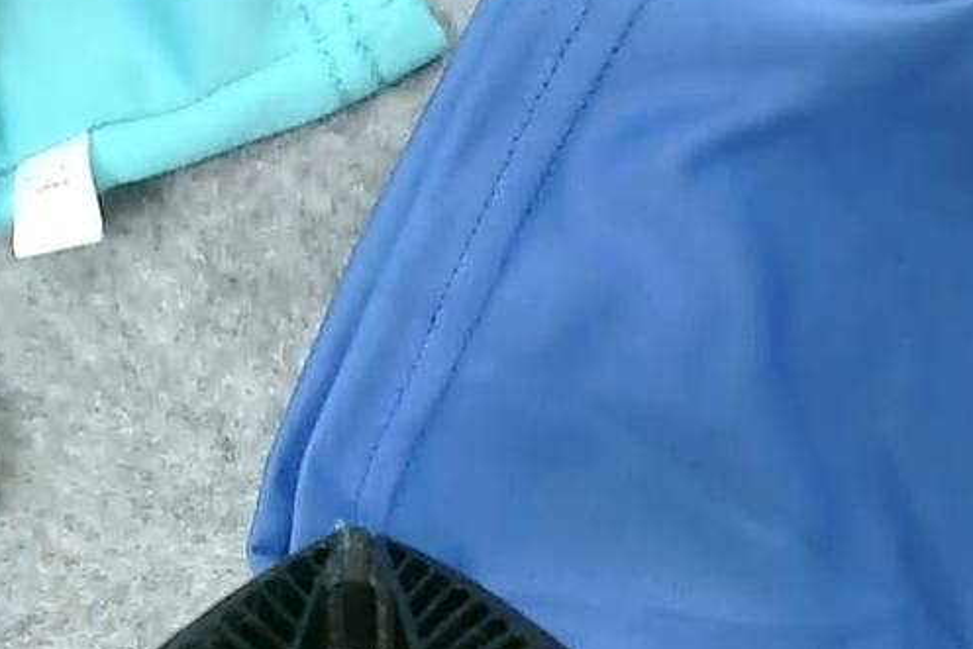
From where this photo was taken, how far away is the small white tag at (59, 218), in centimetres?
14.1

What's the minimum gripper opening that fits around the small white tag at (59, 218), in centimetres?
1.4

